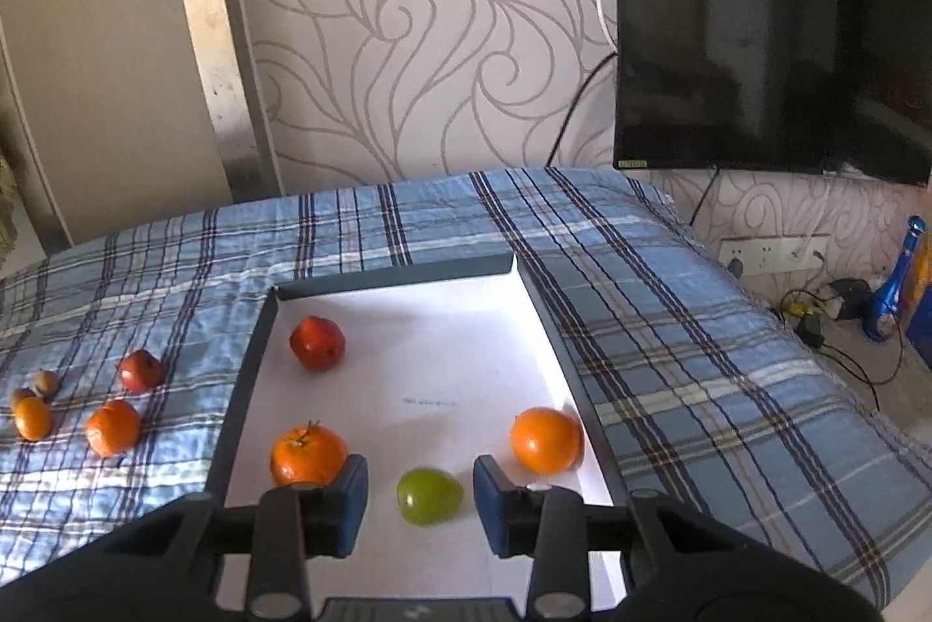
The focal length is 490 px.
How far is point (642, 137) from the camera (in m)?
0.55
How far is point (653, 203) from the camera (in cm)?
49.7
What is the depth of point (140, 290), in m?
0.43
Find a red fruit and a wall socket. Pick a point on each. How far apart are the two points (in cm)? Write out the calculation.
Red fruit: at (317, 342), depth ≈ 29.4 cm
Wall socket: at (770, 254), depth ≈ 77.0 cm
Offset in the image plane ≈ 78.8 cm
Depth offset = 77.0 − 29.4 = 47.6 cm
Distance = √(offset in the image plane² + depth offset²) = √(78.8² + 47.6²) = 92.1 cm
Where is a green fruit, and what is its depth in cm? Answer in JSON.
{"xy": [429, 497], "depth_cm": 20.1}
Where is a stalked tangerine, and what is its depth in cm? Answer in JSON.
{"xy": [308, 454], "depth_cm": 21.4}
